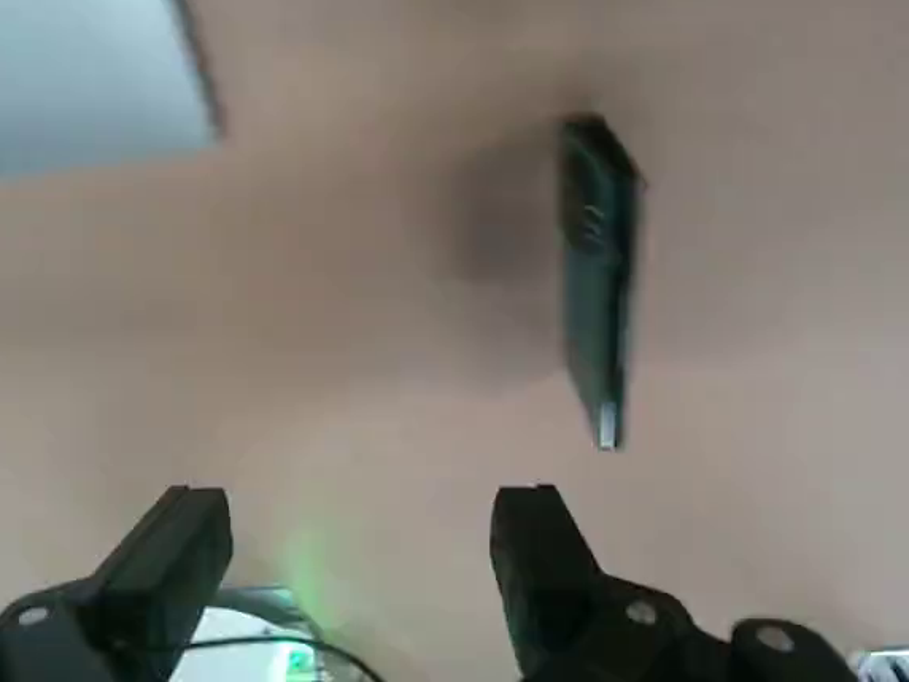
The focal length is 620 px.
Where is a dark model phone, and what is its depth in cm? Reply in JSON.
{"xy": [599, 180], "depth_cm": 24.4}
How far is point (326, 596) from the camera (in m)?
0.53
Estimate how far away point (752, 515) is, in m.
0.47
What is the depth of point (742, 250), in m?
0.33
